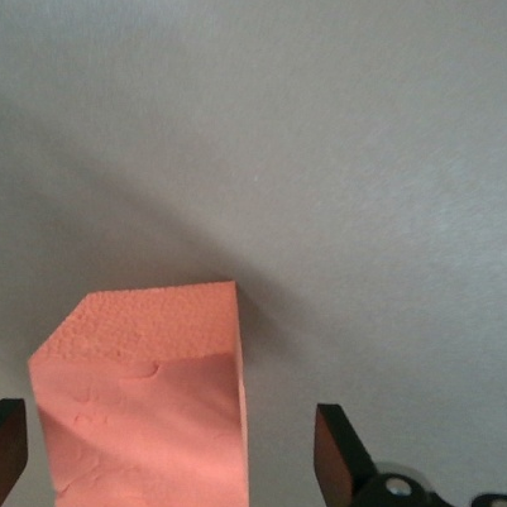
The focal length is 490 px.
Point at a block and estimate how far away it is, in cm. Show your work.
Location: (138, 376)
Edge pixels: (41, 421), (244, 405)
Size in pixels = √((244 − 41)² + (421 − 405)²) = 204 px
Physical size ≈ 5.8 cm
Depth = focal length × physical size ÷ size in pixels = 490 × 5.8 ÷ 204 = 13.9 cm
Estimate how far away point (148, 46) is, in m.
0.171
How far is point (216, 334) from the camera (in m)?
0.144
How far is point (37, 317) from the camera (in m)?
0.198
